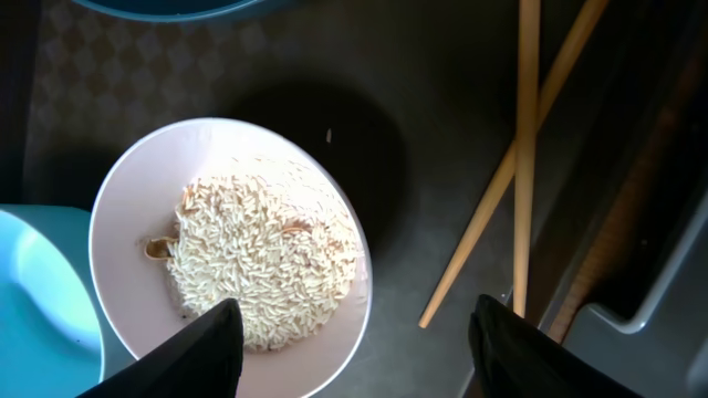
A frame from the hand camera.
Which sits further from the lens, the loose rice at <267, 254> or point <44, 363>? point <44, 363>
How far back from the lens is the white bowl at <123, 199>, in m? 0.150 m
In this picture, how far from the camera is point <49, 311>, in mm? 218 mm
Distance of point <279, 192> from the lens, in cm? 17.2 cm
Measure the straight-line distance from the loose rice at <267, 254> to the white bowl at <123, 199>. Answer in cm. 6.5 cm
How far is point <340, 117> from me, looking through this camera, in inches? 6.6 in
